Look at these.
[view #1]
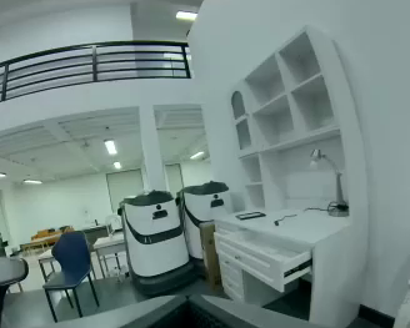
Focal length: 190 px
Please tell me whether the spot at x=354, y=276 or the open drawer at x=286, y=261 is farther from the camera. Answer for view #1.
My answer is the spot at x=354, y=276.

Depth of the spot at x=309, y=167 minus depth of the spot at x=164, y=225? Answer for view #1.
Just about -0.42 m.

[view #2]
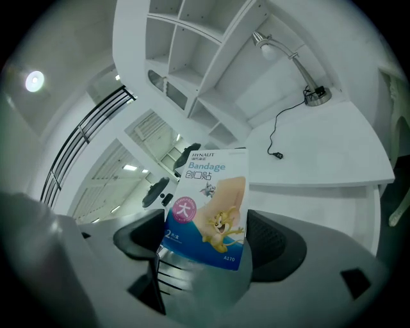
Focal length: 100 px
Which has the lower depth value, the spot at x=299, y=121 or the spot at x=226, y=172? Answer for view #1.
It looks like the spot at x=299, y=121 is nearer.

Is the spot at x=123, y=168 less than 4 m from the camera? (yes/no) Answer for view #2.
Yes

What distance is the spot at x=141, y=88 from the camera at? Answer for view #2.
I'd say 1.31 m.

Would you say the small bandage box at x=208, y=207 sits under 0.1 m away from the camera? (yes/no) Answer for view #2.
Yes

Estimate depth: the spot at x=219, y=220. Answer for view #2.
Depth: 0.07 m.

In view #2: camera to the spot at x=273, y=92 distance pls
0.46 m.

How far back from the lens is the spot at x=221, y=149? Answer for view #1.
The camera is 2.55 m from the spot at x=221, y=149.

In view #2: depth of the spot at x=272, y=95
Close to 0.48 m.

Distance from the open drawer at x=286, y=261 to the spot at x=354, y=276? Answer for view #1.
0.63 m

